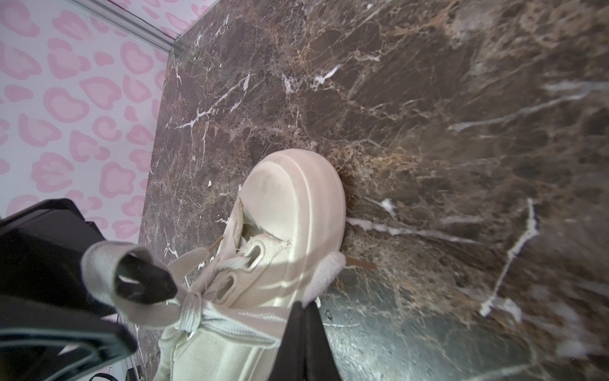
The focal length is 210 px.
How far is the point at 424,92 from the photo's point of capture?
13.2 cm

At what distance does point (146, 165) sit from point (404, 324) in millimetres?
740

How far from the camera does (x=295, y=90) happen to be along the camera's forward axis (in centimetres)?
21.2

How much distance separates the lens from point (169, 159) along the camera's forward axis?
1.519 feet

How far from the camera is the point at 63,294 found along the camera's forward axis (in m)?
0.119

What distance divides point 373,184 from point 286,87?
5.40 inches

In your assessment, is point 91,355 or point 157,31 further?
point 157,31

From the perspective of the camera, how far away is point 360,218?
151 mm

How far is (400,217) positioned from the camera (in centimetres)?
13.3

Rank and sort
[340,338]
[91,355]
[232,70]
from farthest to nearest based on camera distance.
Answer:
[232,70] → [340,338] → [91,355]

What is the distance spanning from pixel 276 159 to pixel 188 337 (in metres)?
0.131

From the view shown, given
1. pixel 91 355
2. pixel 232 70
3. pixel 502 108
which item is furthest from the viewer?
pixel 232 70

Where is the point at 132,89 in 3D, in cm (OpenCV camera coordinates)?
(-46.6, -25.6, 57.9)

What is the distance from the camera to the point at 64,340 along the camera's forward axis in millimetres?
79

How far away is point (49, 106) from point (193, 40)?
0.370 m

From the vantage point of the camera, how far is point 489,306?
0.102 metres

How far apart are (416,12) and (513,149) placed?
0.102 metres

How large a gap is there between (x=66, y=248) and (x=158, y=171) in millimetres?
470

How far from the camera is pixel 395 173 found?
138mm

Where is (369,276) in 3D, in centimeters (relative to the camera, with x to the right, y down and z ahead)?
(4.3, 5.4, 14.2)

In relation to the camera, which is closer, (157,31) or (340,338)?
(340,338)

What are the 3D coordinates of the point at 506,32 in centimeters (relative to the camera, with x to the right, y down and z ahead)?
(10.2, -7.5, 10.9)

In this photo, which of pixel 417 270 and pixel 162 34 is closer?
pixel 417 270
